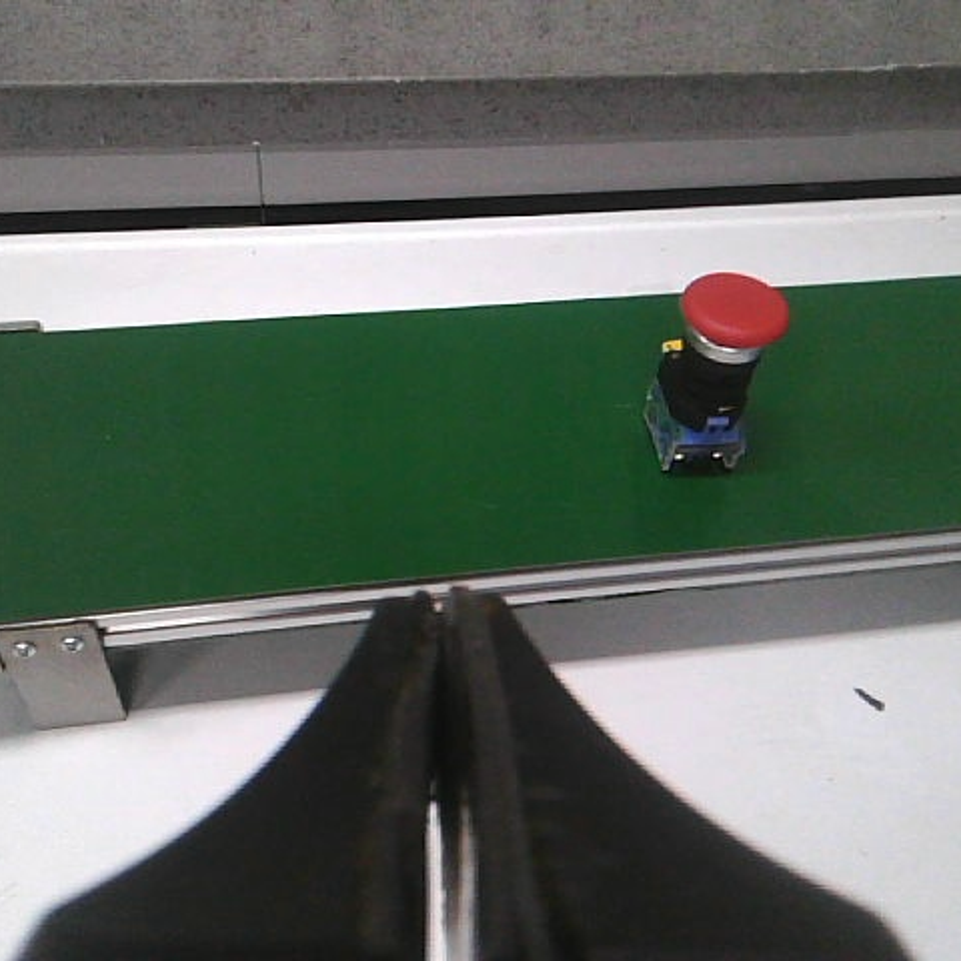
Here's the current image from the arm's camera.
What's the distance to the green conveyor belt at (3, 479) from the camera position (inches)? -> 14.7 inches.
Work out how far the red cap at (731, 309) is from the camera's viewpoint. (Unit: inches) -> 13.6 inches.
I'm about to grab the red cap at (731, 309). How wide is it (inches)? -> 1.4 inches.
